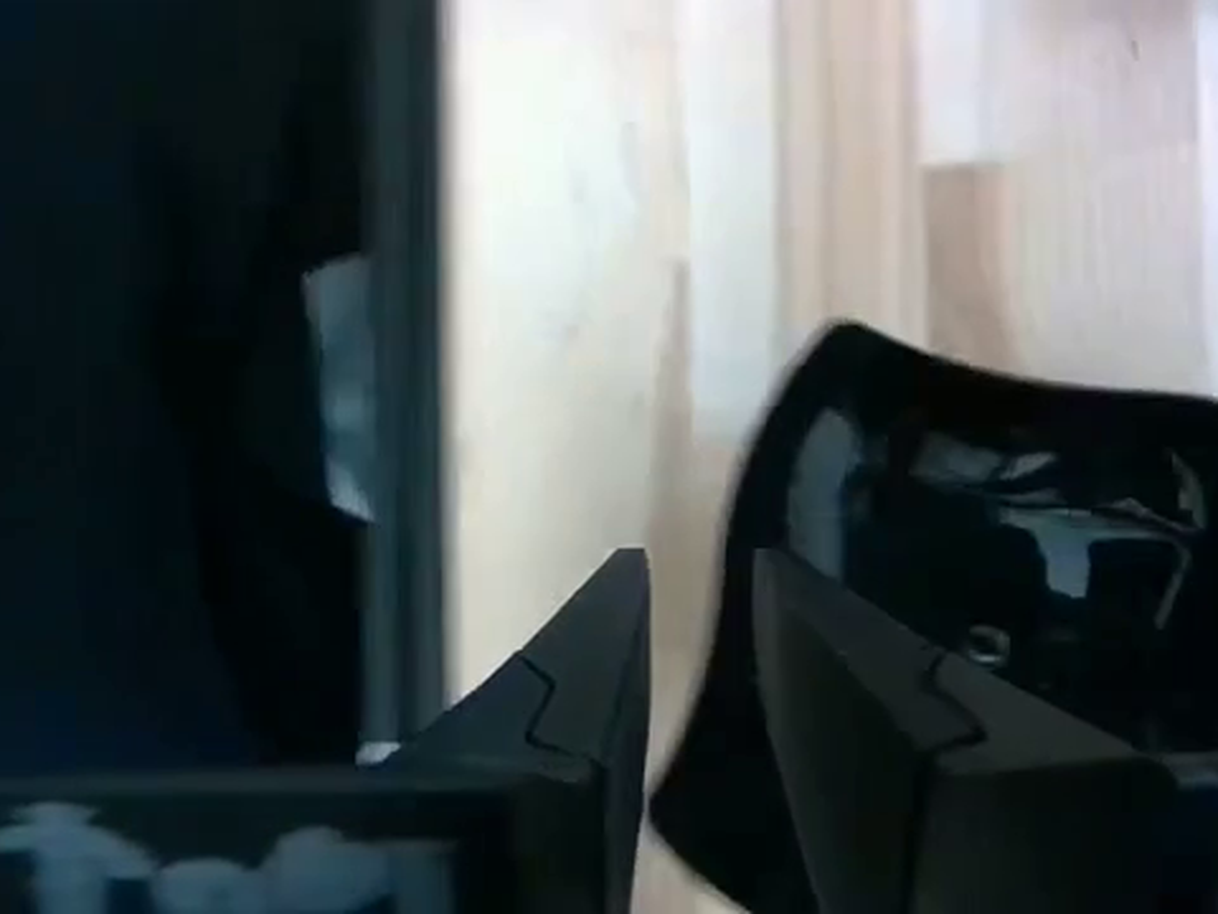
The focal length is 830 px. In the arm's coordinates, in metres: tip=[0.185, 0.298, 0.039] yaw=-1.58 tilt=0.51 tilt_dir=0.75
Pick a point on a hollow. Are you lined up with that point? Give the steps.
Hollow: pixel (1077, 521)
Where the gripper would land: (788, 557)
Offset right in the image: about 0.046 m
Offset up in the image: about 0.008 m
Image right, in the arm's axes = (cos(yaw), sin(yaw)) = (cos(-1.58), sin(-1.58)) = (-0.009, -1.000)
Image up, in the arm's axes = (-sin(yaw), cos(yaw)) = (1.000, -0.009)
Move = offset right * image right + offset up * image up = 0.046 * (-0.009, -1.000) + 0.008 * (1.000, -0.009) = (0.008, -0.046) m
Target = tip + move = (0.185, 0.298) + (0.008, -0.046) = (0.193, 0.252) m
Length of the move = sqrt(0.008^2 + (-0.046)^2) = 0.047 m
Lined up (within 0.02 m)? 0.047 >= 0.02, so no
